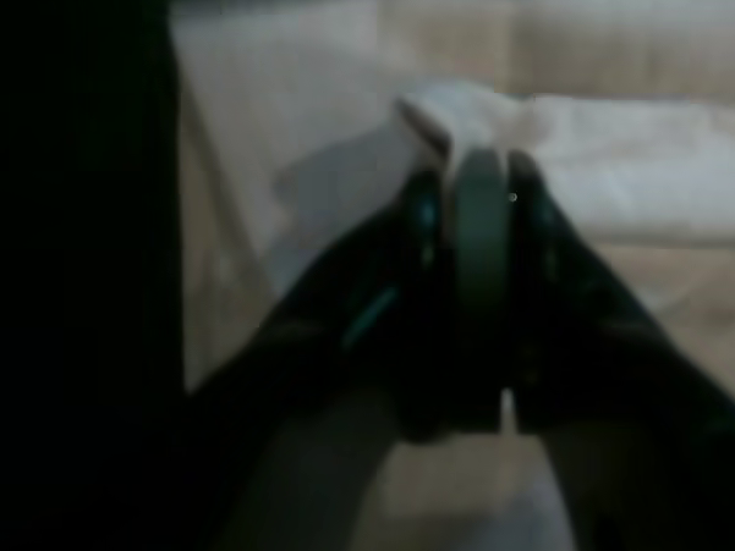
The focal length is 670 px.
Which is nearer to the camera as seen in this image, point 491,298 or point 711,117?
point 491,298

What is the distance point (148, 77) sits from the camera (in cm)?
15.4

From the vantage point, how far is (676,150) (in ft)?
0.49

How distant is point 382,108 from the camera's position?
0.498 feet

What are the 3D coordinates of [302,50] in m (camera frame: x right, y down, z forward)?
(-0.015, -0.052, 0.153)

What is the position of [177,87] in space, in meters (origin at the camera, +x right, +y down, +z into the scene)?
(-0.042, -0.043, 0.155)

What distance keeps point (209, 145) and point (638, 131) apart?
3.94 inches

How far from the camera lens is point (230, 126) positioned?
156mm

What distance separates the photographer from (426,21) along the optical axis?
151 mm

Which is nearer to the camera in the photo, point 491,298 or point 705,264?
point 491,298

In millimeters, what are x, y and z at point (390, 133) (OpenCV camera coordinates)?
(5, -32, 151)

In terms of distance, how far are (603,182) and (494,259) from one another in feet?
0.21

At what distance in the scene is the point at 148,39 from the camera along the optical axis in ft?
0.50

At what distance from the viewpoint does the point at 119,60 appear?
0.15 m

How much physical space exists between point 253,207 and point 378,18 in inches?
2.05

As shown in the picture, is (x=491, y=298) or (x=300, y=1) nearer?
(x=491, y=298)

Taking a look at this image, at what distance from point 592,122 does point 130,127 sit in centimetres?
10.5

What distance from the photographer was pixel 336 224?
0.503 feet

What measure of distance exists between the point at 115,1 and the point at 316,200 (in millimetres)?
61

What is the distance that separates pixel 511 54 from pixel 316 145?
51 millimetres

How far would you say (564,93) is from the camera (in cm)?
15.3
